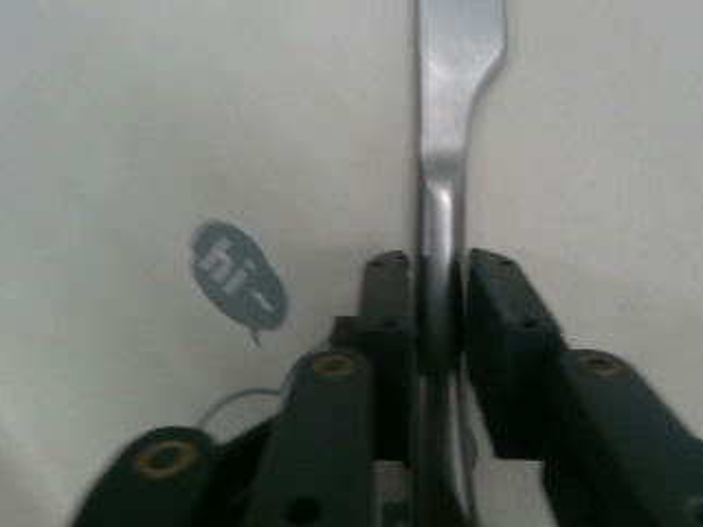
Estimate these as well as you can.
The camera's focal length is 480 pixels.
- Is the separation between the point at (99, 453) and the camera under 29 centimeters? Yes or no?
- Yes.
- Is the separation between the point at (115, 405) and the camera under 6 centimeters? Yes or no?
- No.
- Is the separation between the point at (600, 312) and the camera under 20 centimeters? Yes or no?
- Yes.
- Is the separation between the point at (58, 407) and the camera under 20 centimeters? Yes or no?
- Yes.
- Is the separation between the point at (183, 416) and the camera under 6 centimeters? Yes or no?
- No.
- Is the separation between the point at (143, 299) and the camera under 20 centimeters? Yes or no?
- Yes.
